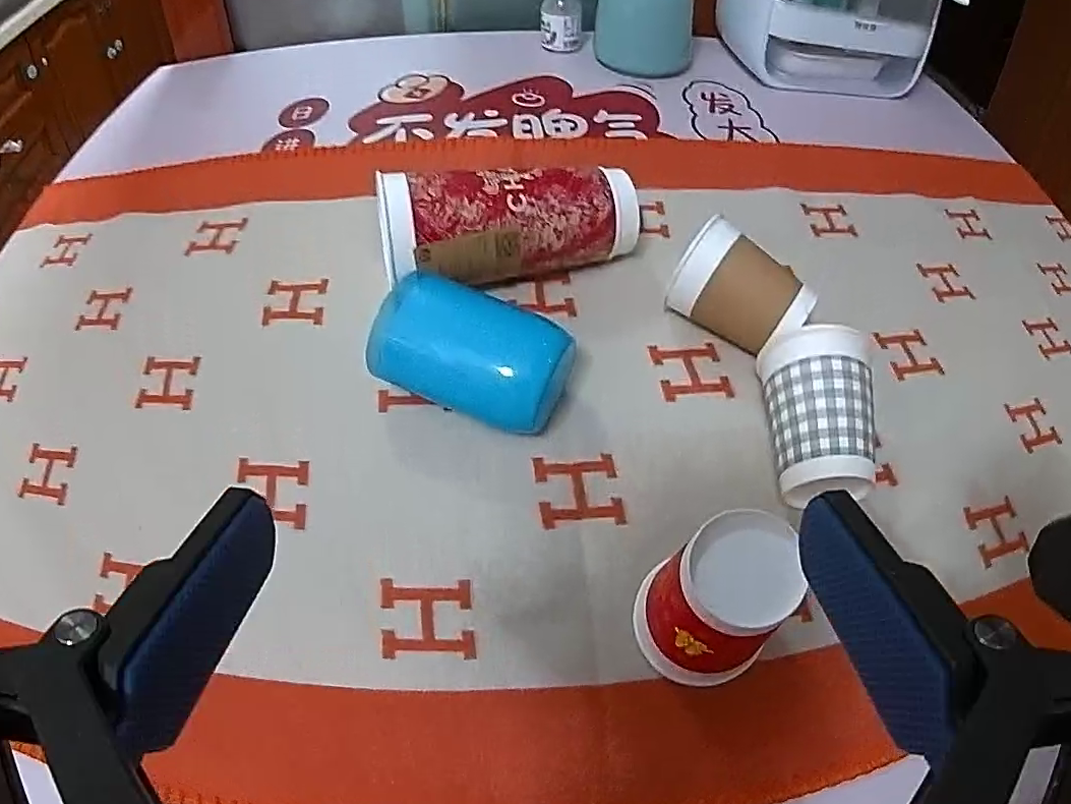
Can you tell how far the blue tumbler at (490, 360) is from the camera (centimetres)?
33.3 centimeters

Can you tell how far the small red paper cup at (705, 614) is from the camera (centimetres)?
22.2 centimeters

Can you tell how far the tall red patterned cup at (479, 228) is from the camera (centimetres)?
38.9 centimeters

Please estimate how far the tall red patterned cup at (479, 228) lies from the small red paper cup at (705, 614). (Unit: centimetres)
26.1 centimeters

Would you mind estimating how wide the tall red patterned cup at (479, 228) is (centimetres)?
7.3 centimeters

